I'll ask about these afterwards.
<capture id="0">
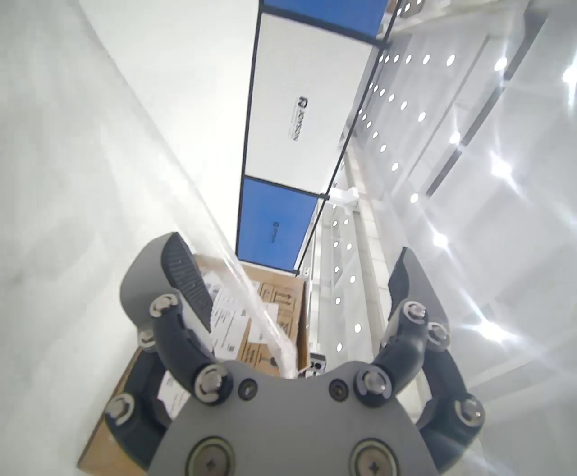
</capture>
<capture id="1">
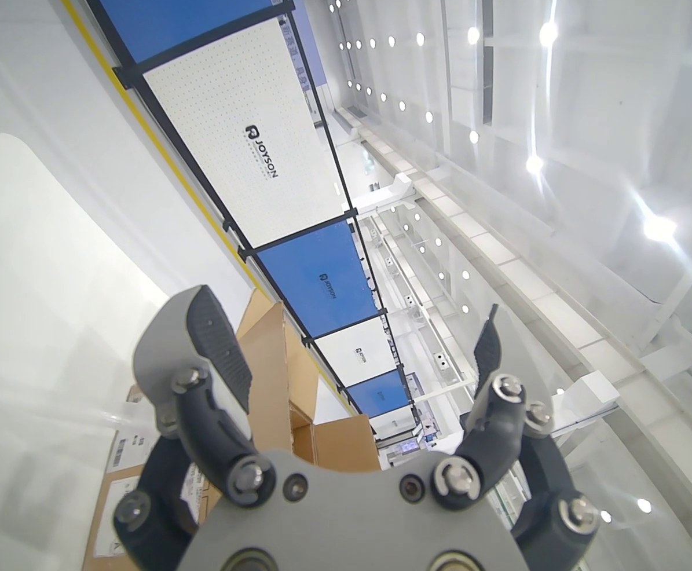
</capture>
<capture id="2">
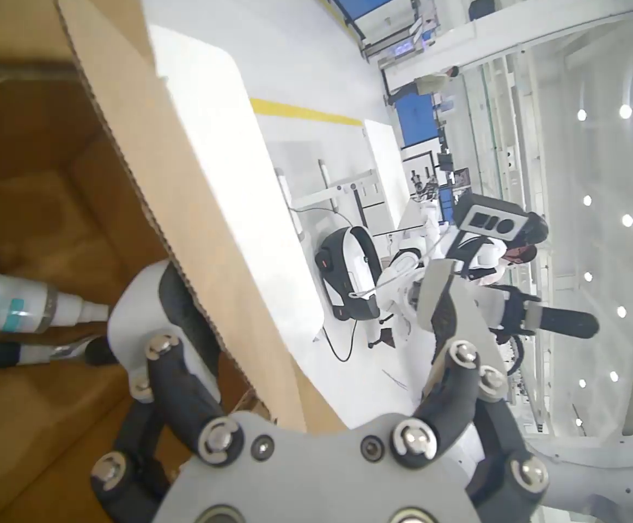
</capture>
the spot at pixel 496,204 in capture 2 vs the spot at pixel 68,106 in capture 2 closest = The spot at pixel 68,106 in capture 2.
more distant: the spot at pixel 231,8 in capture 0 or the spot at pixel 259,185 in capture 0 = The spot at pixel 259,185 in capture 0.
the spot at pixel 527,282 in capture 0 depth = 5.80m.
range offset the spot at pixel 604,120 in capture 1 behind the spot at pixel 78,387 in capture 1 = 5.69m.
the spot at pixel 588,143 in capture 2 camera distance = 5.67m.
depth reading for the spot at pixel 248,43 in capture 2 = 1.73m.
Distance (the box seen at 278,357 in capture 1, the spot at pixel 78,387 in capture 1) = 0.26m.
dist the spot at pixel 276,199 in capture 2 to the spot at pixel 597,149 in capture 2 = 8.85m.
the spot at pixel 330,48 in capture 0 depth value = 1.74m.
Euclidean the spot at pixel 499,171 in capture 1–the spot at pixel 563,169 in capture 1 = 2.30m.
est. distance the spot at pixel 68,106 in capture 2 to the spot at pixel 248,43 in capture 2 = 2.13m.
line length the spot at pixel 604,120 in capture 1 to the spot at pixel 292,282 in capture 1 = 8.34m.
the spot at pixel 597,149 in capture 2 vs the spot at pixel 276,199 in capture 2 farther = The spot at pixel 597,149 in capture 2.
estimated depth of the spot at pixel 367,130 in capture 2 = 1.34m.
